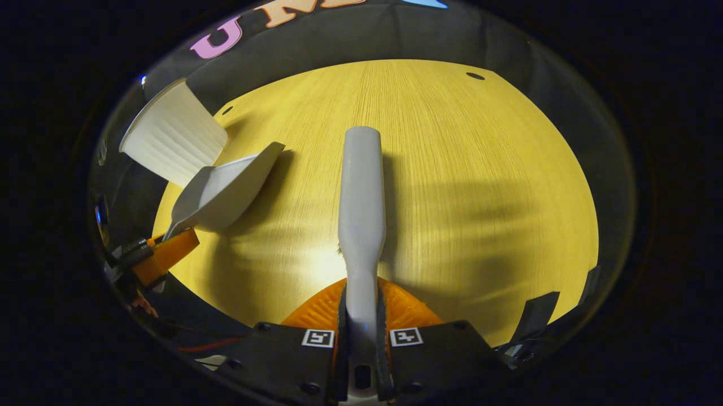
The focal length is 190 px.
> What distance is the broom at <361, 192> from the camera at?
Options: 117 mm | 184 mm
117 mm
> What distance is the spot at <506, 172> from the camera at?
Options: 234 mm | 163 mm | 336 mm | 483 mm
163 mm
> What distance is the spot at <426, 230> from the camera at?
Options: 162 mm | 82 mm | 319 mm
162 mm
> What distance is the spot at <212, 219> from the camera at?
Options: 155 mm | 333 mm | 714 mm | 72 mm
155 mm
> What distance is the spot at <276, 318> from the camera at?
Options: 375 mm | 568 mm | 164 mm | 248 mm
164 mm
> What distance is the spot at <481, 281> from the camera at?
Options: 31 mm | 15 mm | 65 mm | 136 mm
136 mm
